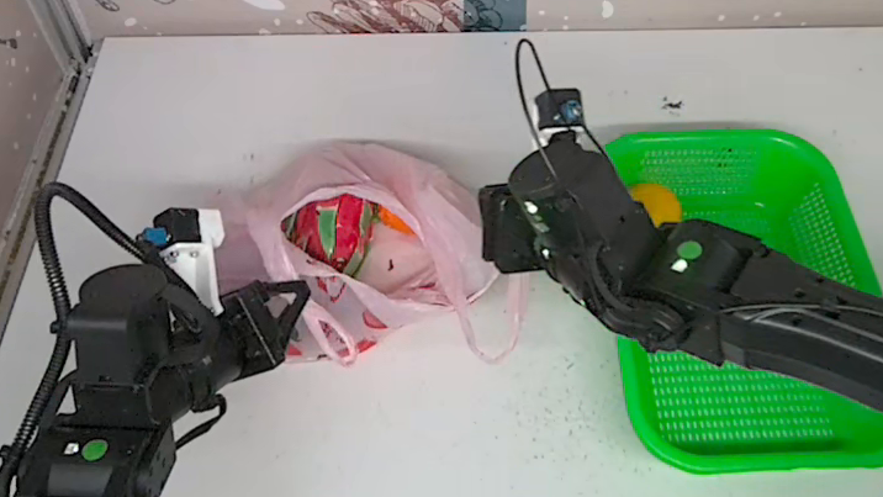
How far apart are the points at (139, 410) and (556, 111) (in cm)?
36.6
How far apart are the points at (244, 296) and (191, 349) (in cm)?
5.4
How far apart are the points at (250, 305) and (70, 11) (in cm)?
73.1
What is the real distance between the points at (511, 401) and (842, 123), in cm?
58.1
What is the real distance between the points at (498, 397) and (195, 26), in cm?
68.8
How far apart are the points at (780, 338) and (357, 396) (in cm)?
51.0
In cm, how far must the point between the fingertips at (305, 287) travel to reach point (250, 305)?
10.6
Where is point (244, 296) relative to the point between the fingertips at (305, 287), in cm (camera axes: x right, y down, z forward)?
-2.9, -1.3, -10.4
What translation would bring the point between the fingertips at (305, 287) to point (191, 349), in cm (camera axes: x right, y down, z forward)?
-6.4, 2.2, -12.5
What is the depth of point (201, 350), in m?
0.675
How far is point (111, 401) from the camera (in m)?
0.604
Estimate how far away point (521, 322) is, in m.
0.803
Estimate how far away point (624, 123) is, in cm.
118.4
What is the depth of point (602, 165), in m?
0.591
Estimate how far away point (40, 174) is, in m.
1.173
